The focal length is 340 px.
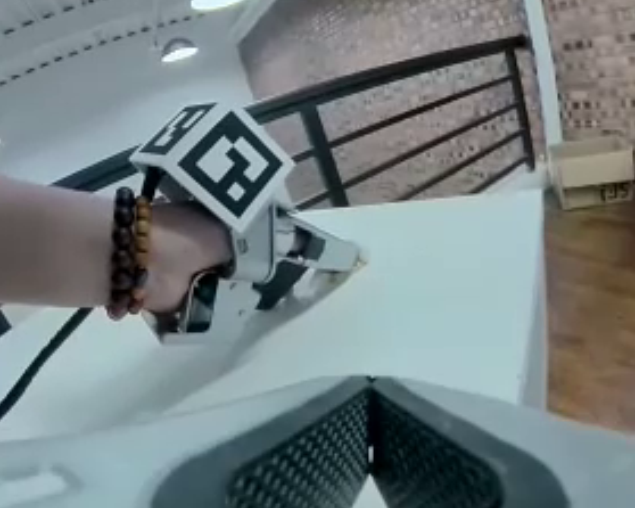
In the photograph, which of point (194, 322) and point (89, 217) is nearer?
point (89, 217)

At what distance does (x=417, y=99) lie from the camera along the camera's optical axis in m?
2.71

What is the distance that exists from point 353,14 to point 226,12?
11.468ft

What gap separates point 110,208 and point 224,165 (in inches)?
2.98

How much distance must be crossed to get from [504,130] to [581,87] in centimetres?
67.1

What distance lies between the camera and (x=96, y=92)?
4.67 metres

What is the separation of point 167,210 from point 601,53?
2.22 meters

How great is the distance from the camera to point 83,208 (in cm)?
19.1

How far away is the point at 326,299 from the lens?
30.9 cm

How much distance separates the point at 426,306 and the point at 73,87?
20.612 ft

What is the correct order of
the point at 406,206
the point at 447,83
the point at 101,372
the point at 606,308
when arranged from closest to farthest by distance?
the point at 101,372 → the point at 406,206 → the point at 606,308 → the point at 447,83

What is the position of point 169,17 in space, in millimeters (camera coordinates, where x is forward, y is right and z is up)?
(4418, -2377, 3482)

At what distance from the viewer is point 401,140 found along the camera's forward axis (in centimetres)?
316.7

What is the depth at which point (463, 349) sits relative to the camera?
0.648 feet

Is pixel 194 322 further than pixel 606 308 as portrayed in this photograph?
No

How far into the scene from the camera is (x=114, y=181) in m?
0.98

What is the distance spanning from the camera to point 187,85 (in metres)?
5.22

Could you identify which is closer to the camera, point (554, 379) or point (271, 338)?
point (271, 338)

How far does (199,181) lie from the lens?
0.667ft

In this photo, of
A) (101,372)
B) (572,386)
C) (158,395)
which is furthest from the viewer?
(572,386)

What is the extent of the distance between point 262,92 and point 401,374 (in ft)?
20.04

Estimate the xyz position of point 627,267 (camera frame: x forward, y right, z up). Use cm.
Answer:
(106.5, 123.6, -9.2)

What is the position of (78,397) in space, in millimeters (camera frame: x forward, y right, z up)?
(312, -240, -146)
